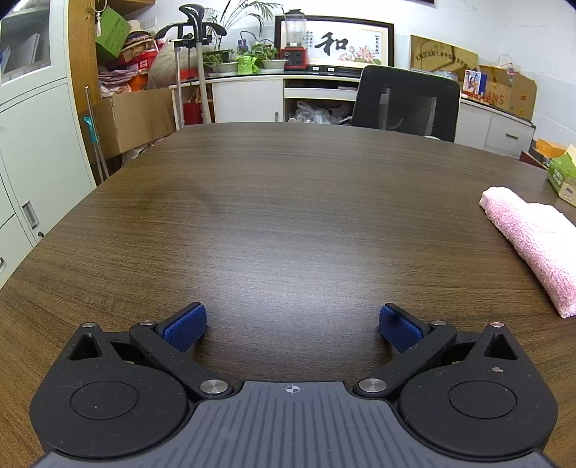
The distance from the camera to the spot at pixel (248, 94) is 1329 millimeters.
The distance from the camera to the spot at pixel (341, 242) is 208 millimeters.
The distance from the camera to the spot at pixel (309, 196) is 266 millimeters.
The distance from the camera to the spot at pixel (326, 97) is 1308 millimeters.
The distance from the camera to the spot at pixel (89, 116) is 847 millimeters.
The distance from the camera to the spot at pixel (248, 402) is 55 millimeters.
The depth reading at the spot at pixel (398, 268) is 185 millimeters.
